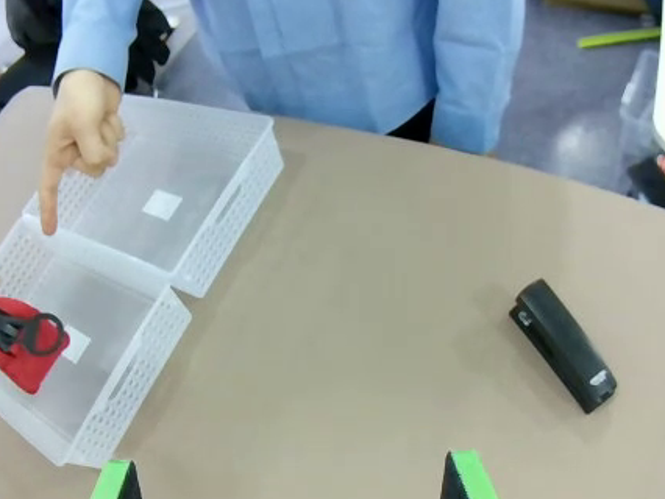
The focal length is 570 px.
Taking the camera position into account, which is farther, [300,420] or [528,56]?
[528,56]

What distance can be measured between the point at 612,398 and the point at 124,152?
0.694m

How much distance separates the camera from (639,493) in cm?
39.3

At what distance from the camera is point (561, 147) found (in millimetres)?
1683

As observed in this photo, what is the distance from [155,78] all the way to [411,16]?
80.31 inches

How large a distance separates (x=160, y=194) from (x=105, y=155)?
0.205 meters

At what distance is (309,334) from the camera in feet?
1.804

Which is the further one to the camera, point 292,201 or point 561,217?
point 292,201

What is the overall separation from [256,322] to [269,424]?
111 mm

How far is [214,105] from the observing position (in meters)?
2.214

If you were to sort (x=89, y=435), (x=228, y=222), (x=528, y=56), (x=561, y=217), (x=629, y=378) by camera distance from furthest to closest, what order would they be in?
(x=528, y=56) > (x=228, y=222) > (x=561, y=217) > (x=89, y=435) > (x=629, y=378)

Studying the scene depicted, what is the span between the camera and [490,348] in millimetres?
496

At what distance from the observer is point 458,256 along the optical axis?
1.815 ft

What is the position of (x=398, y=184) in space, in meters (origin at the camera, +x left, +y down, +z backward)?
(-0.073, -0.071, -0.615)

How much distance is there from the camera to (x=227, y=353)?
0.564m

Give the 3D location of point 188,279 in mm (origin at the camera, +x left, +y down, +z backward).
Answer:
(149, 30, -573)

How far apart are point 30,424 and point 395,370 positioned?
0.390m

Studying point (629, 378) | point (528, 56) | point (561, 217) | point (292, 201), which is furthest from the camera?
point (528, 56)

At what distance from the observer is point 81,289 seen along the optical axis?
0.662 meters

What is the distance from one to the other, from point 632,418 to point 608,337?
7.8 centimetres

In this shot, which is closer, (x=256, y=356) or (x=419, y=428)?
(x=419, y=428)

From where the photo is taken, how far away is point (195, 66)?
240.2cm

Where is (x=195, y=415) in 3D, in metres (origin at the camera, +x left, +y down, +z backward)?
(0.135, 0.165, -0.536)
